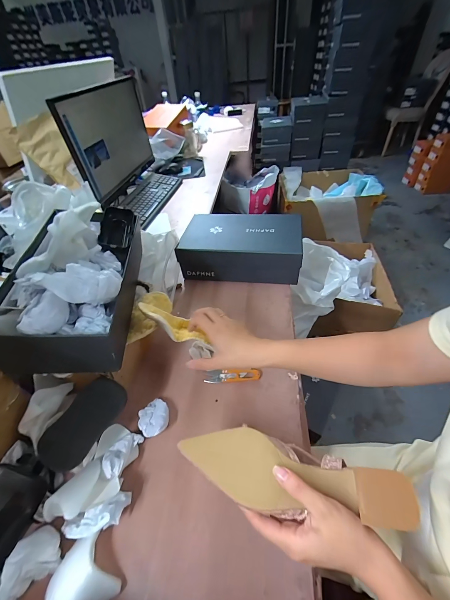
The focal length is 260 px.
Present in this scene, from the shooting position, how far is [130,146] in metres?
1.06

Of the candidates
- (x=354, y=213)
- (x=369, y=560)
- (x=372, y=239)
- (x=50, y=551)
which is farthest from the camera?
(x=372, y=239)

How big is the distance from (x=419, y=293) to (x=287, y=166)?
109.5 centimetres

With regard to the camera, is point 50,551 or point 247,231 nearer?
point 50,551

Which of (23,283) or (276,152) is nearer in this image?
(23,283)

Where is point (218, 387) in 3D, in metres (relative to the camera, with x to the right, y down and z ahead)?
(-0.011, 0.156, 0.456)

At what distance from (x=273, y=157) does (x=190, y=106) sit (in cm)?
67.9

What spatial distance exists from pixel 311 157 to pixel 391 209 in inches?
44.32

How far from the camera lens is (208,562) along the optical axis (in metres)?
0.30

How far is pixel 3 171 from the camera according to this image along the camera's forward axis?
1657 millimetres

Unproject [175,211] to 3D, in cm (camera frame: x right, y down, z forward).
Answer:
(-18.2, -32.8, 94.2)

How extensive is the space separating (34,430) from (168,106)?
175.9cm

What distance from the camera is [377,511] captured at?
0.799 feet

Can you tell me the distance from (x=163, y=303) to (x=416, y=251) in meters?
2.00

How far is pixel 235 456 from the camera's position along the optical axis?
0.970 ft

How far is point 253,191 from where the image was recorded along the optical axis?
4.470 ft

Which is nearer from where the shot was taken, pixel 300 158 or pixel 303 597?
pixel 303 597

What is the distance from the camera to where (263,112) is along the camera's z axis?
7.391 ft

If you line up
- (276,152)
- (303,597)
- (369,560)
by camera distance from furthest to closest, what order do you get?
(276,152) → (303,597) → (369,560)

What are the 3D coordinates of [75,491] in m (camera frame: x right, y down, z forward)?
(-0.194, 0.248, 0.331)

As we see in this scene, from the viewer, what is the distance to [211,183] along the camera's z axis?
1.13 meters

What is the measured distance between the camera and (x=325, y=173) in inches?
63.99

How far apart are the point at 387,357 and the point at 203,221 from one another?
529 mm
